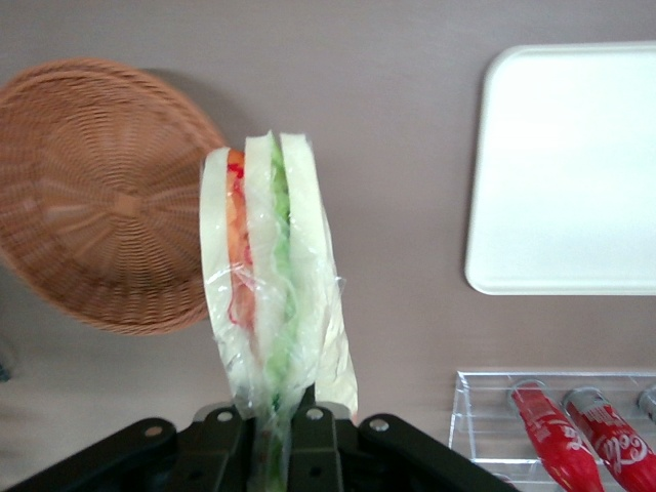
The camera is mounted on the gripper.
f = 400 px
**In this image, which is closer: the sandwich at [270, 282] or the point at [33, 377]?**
the sandwich at [270, 282]

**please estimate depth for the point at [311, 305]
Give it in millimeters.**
130 millimeters

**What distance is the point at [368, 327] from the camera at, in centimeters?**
51.0 centimeters

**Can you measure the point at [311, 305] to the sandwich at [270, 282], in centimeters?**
1.5 centimeters

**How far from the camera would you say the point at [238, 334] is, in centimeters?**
12.6 centimeters

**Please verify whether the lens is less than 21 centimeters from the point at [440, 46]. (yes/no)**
no

